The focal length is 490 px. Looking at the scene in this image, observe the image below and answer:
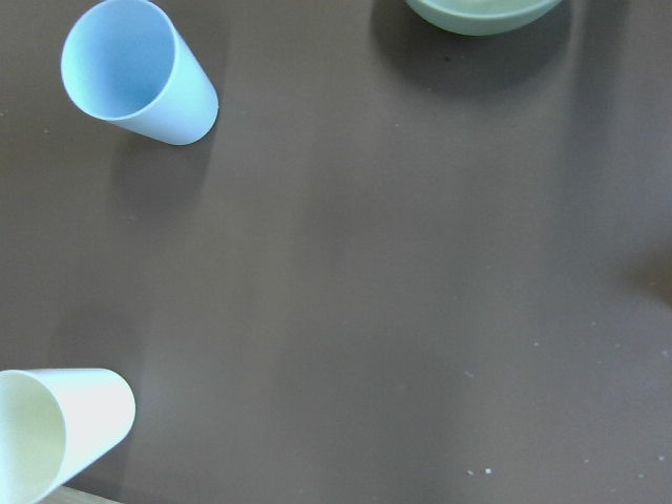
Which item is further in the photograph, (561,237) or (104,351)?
(104,351)

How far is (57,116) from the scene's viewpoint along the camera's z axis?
38.6cm

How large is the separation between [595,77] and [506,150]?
0.074 metres

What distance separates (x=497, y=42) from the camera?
0.330 metres

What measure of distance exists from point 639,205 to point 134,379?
0.362 m

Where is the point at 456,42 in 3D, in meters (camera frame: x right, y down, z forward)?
(0.082, -0.144, 0.335)

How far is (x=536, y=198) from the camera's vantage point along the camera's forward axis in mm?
316

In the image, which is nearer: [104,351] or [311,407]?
[311,407]

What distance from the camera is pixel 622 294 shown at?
302 mm

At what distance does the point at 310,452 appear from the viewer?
0.325 meters

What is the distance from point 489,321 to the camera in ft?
1.028

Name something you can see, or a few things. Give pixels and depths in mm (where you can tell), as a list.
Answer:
- cream cup [58,431]
- blue cup [137,72]: 341 mm

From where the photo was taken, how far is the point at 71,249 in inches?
14.62

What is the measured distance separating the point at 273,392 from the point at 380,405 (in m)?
0.074

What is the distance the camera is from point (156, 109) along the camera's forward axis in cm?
29.9

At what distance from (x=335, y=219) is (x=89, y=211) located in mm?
192

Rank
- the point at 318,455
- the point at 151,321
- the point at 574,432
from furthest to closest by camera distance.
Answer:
the point at 151,321, the point at 318,455, the point at 574,432

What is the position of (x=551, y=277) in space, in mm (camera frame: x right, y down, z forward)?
(137, 17, 310)
